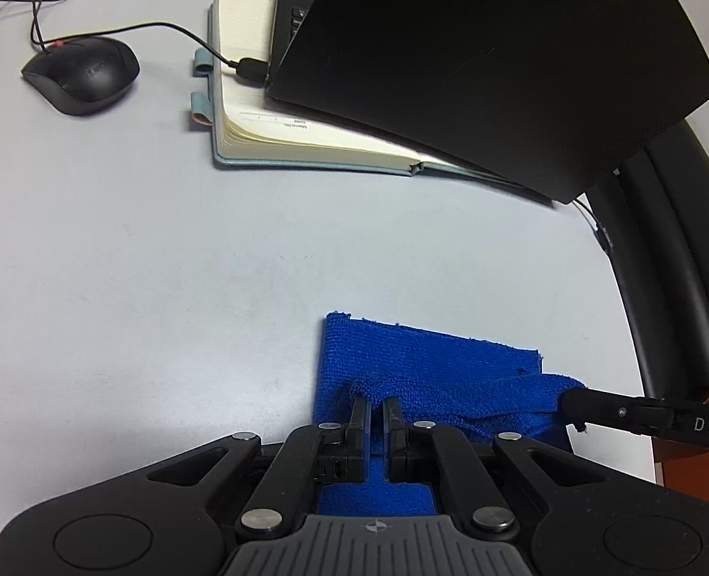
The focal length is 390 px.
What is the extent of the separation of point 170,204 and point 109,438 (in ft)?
0.41

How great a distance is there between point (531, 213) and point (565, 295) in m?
0.08

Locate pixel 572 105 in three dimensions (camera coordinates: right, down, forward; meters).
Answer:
(0.155, -0.136, 0.233)

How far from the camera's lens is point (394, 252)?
252mm

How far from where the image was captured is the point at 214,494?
66mm

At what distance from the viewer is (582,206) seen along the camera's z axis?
1.276 feet

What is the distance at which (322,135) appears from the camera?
235 mm

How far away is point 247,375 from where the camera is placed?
18.3 cm

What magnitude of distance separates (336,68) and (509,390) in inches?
7.96

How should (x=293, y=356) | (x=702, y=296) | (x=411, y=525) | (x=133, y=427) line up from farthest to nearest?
(x=702, y=296), (x=293, y=356), (x=133, y=427), (x=411, y=525)

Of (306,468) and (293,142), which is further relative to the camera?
(293,142)

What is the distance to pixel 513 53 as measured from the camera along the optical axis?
19.5cm

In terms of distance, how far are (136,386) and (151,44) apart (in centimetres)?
25.8

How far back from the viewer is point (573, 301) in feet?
1.05

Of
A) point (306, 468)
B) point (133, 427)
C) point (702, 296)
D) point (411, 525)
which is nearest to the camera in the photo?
point (411, 525)

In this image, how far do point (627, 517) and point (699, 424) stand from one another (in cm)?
11.3

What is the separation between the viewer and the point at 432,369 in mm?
210

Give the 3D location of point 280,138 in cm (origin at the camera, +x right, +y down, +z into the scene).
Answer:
(-4.4, -8.7, 21.7)

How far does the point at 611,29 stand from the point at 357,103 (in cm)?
17.4

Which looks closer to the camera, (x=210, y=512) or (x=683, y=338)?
(x=210, y=512)

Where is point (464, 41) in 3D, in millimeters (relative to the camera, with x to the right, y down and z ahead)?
(60, -143, 188)

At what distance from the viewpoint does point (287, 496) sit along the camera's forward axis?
0.07 m

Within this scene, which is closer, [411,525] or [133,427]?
[411,525]
